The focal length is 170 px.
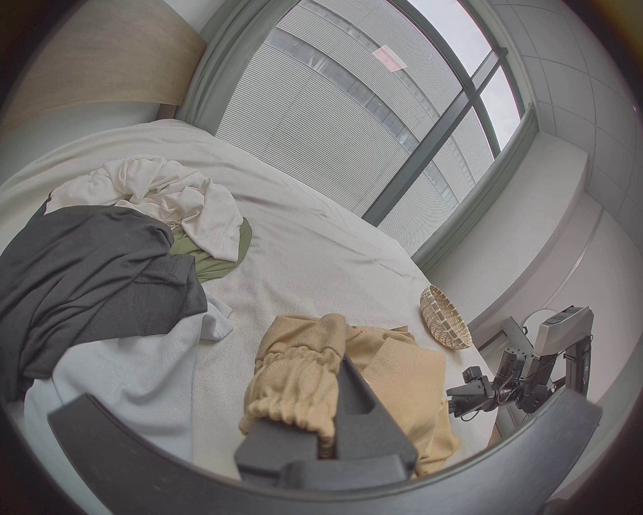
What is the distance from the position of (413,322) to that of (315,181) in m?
1.09

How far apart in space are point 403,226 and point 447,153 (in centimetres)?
79.0

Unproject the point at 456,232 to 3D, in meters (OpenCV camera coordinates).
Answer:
(1.489, -0.276, 1.599)

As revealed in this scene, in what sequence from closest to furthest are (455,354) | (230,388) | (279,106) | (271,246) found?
(230,388) → (271,246) → (455,354) → (279,106)

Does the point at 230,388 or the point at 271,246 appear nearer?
the point at 230,388

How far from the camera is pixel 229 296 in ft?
0.70

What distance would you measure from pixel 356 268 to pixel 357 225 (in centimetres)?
51.5

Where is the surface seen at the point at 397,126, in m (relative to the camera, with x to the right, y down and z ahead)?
(0.586, -1.009, 1.065)

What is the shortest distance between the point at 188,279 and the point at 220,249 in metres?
0.08

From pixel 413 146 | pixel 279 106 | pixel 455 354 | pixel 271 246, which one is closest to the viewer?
pixel 271 246

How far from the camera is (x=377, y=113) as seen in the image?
0.98 m

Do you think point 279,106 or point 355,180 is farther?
point 355,180

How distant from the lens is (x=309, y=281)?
1.129ft

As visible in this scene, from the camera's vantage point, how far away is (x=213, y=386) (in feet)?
0.41

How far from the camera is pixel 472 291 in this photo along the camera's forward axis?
1.46m

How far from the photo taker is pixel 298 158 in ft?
3.46

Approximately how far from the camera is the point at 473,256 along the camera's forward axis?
4.986ft

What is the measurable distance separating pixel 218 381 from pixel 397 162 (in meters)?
1.63

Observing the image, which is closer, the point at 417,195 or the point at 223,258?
the point at 223,258

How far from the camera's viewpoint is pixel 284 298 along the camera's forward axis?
0.888ft

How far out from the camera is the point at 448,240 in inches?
64.27

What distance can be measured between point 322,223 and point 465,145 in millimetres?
1692

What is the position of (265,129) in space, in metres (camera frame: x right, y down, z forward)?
(-0.345, -0.786, 0.883)
